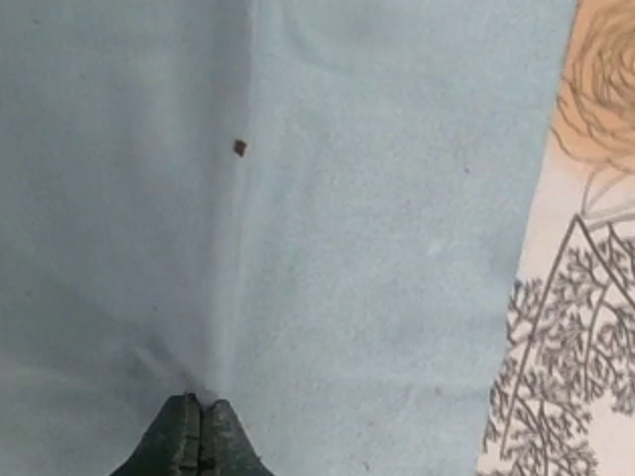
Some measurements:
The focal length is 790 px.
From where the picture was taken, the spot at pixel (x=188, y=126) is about 13.7 cm away.
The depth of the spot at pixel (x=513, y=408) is 16.0 cm.
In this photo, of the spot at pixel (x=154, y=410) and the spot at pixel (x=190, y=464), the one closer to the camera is the spot at pixel (x=190, y=464).
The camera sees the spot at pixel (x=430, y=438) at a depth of 15.8 cm.
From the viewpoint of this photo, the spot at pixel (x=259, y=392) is 14.9 cm away.
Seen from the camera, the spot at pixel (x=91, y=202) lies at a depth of 13.7 cm.
